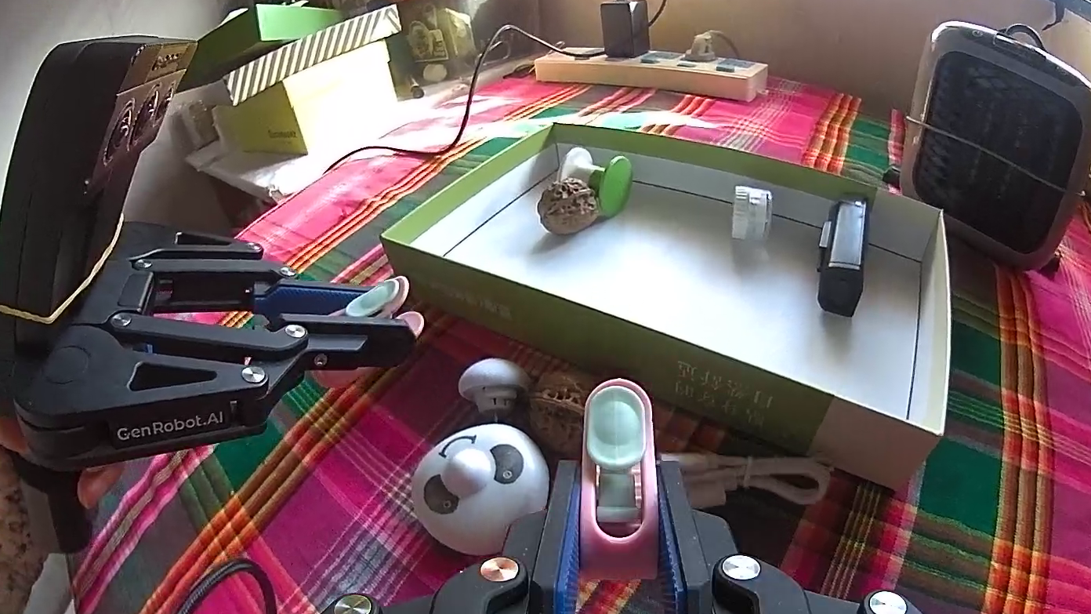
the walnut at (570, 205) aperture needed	0.030 metres.
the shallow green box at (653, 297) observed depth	0.214 metres.
